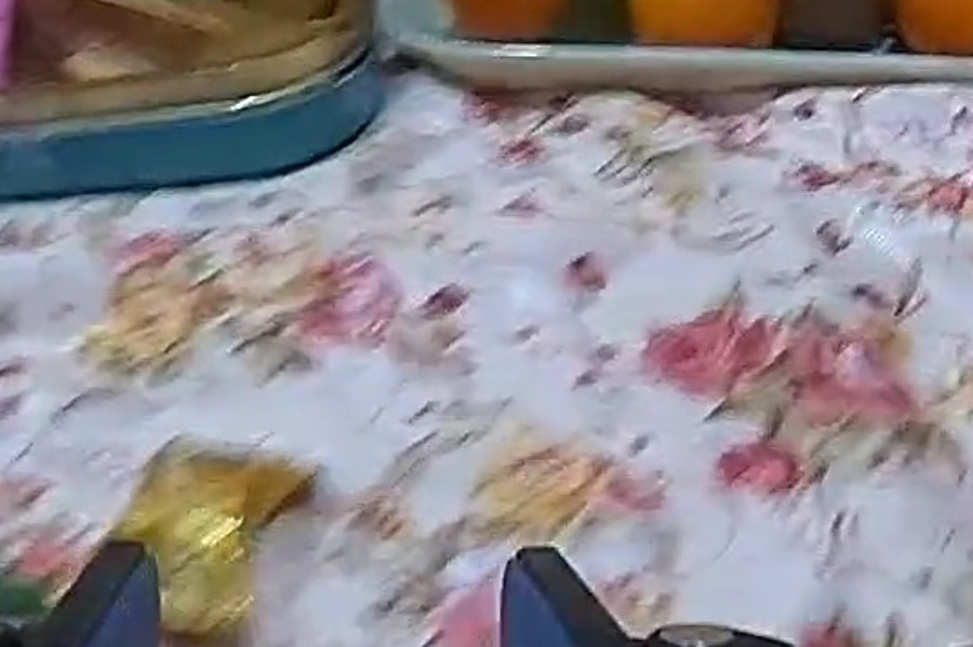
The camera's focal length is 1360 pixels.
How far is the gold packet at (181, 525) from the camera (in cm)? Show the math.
Real span ≈ 2.4 cm
Opposite edges: (127, 500), (253, 558)
Span in pixels = √((253 − 127)² + (558 − 500)²) = 139 px
Depth = focal length × real span ÷ span in pixels = 1360 × 2.4 ÷ 139 = 23.5 cm
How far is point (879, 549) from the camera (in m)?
0.22
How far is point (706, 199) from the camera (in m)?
0.31
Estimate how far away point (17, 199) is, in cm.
35.0
